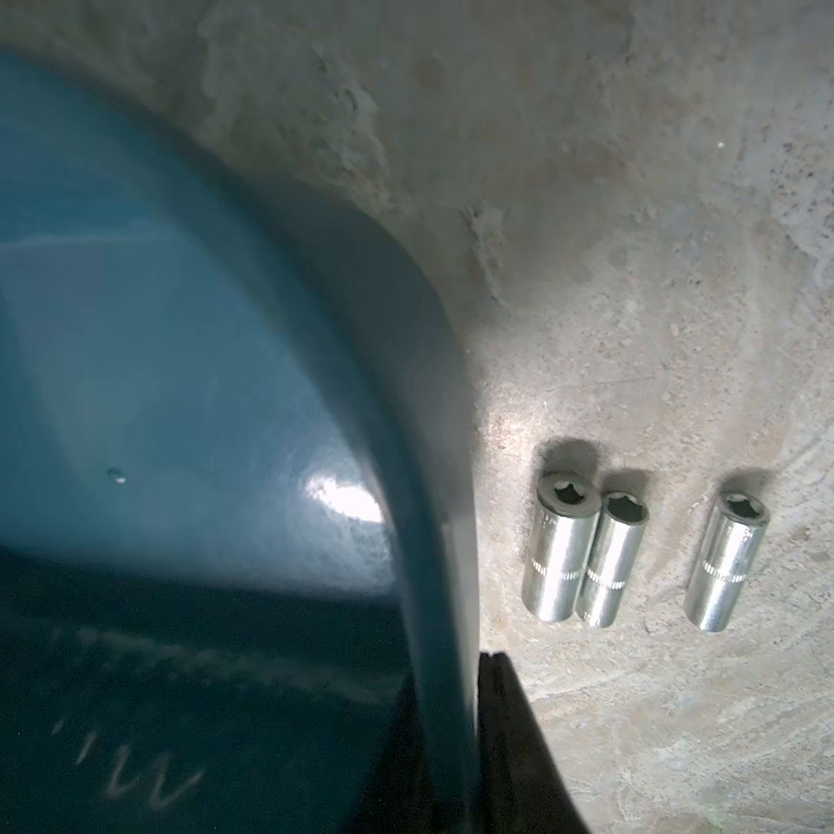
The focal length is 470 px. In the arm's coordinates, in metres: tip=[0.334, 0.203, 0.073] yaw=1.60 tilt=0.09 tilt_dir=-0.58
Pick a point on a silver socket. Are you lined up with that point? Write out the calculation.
Silver socket: at (568, 496)
Going straight down, the gripper lands at: (465, 463)
Error right in the picture ≈ 0.033 m
Error up in the picture ≈ -0.005 m
Picture right, in the arm's axes = (cos(yaw), sin(yaw)) = (cos(1.60), sin(1.60)) = (-0.029, 1.000)
Picture up, in the arm's axes = (-sin(yaw), cos(yaw)) = (-1.000, -0.029)
Move = error right × picture right + error up × picture up = 0.033 × (-0.029, 1.000) + (-0.005) × (-1.000, -0.029) = (0.004, 0.033) m
Goal = tip + move = (0.334, 0.203) + (0.004, 0.033) = (0.338, 0.236) m
Length of the move = √(0.004² + 0.033²) = 0.033 m
Lined up (within 0.02 m)? 0.033 ≥ 0.02, so no
